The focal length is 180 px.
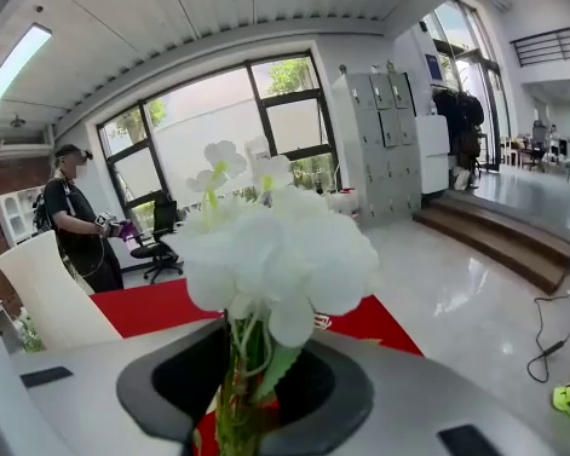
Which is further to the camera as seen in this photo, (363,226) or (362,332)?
(363,226)

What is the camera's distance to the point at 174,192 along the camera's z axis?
2.543 meters

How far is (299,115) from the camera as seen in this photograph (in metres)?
2.536

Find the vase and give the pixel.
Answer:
(53, 289)

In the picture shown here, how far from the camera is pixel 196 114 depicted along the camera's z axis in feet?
7.370

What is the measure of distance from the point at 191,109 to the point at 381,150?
8.626ft

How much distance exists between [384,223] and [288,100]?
2140 millimetres

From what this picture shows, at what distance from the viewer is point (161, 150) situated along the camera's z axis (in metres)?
2.296

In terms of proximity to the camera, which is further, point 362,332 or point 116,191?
point 116,191

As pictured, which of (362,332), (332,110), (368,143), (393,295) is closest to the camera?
(362,332)

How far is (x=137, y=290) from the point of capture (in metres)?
0.404

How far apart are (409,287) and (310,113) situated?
2562 mm

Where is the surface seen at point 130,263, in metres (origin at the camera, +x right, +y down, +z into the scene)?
(-2.660, 0.616, 2.455)

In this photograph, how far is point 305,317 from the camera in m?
0.067

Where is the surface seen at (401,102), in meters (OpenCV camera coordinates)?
(1.467, -1.504, 1.873)

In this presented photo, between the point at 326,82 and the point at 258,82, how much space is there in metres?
0.952

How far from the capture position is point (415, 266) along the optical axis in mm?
1542

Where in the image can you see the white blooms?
(272, 248)

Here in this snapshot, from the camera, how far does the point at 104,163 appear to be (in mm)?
2039
